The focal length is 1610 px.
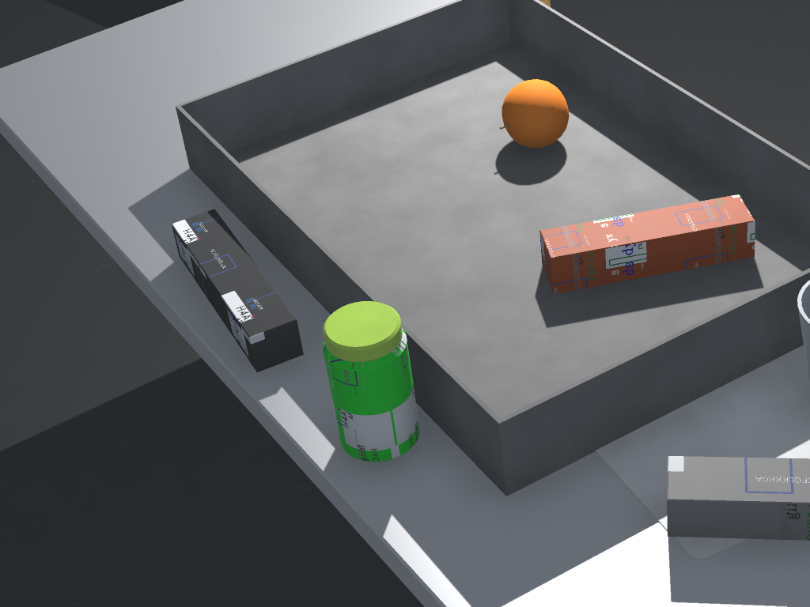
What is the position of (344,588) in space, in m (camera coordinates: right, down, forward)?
(-0.076, 0.357, 2.010)

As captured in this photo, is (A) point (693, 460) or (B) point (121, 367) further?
(B) point (121, 367)

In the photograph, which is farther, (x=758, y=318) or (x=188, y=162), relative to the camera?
(x=188, y=162)

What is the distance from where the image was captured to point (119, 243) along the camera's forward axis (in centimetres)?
156.7

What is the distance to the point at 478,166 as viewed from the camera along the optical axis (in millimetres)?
1599

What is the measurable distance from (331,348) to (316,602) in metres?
0.851

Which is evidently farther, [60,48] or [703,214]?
[60,48]

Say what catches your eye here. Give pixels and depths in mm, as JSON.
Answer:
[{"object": "box", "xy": [238, 291], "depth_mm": 1415}]

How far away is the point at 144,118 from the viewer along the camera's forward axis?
175.7cm

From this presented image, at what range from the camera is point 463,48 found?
1.764 m

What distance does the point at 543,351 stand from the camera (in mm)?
1360

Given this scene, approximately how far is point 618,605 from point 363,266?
1.545 feet

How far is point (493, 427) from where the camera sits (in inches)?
47.21

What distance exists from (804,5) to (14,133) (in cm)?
180.2

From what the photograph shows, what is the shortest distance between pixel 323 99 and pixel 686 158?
15.42 inches

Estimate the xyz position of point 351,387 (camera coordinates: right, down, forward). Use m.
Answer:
(-0.041, 0.064, 1.226)

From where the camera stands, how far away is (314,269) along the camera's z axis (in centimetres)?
143.0

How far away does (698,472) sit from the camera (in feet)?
3.849
